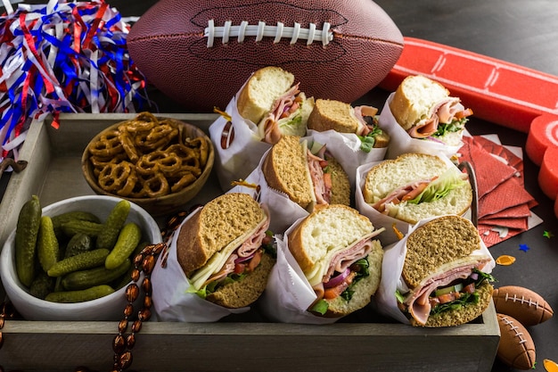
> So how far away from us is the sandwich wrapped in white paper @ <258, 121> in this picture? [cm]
approximately 85.6 cm
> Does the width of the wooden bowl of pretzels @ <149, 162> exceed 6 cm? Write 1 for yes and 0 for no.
1
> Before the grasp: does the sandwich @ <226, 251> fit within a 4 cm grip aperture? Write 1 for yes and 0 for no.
0
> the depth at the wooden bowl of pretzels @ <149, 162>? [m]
approximately 0.868 m
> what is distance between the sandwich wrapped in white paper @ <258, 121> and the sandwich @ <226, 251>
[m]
approximately 0.163 m
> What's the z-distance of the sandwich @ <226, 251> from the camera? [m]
approximately 0.738 m
